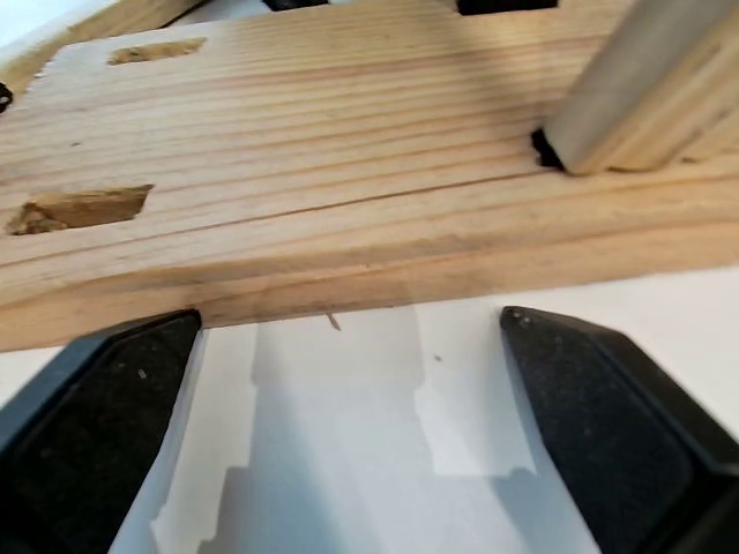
Which is farther from the spot the photo was taken from, pixel 468,339 or pixel 510,22?
Answer: pixel 510,22
Camera distance of pixel 505,470? Give it in millimetres.
Answer: 85
What depth would a depth sensor at the camera report for pixel 66,50? Give it in millimetres.
Answer: 170
please estimate depth for pixel 95,167
Give it in millimetres.
Answer: 116
Please report the distance between the lens and pixel 274,350. Give it in millimetres.
Answer: 107
How far does the camera sit from pixel 296,152? Give it in millimetres.
Answer: 107
